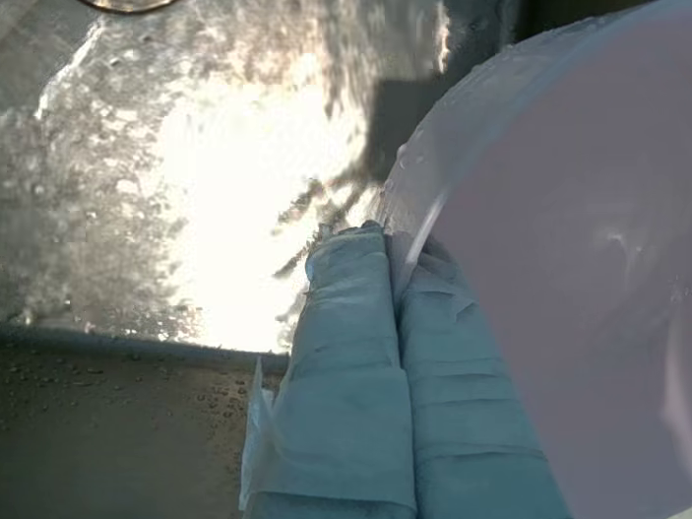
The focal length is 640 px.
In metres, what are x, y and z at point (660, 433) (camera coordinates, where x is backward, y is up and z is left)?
(-0.195, -0.053, -0.096)

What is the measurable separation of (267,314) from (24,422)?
0.16 meters

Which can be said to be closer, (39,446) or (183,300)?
(39,446)

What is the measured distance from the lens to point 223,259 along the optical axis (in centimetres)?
41.1

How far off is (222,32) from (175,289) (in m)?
0.16

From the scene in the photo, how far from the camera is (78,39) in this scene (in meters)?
0.39

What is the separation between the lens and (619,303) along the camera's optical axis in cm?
20.6

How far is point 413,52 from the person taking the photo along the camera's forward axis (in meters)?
0.39

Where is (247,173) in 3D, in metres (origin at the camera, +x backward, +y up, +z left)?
(-0.404, 0.054, 0.063)

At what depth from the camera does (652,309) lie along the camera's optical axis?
0.671 ft

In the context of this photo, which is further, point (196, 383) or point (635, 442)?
point (196, 383)

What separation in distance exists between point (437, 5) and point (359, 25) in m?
0.05

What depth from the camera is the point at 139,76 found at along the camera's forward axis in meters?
0.39

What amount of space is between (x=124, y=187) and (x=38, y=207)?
0.06 m

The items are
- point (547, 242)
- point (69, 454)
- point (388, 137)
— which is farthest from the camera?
point (388, 137)

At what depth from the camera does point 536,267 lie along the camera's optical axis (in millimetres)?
195

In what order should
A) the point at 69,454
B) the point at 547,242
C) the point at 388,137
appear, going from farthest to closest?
the point at 388,137 > the point at 69,454 > the point at 547,242

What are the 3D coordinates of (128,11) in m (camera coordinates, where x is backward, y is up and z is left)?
(-0.387, 0.151, 0.133)

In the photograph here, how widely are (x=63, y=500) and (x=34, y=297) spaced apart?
183mm

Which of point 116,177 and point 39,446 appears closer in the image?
point 39,446

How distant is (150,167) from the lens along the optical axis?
0.40 meters

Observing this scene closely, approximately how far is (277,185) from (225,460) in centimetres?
17.4

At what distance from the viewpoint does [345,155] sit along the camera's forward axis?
40.3 centimetres
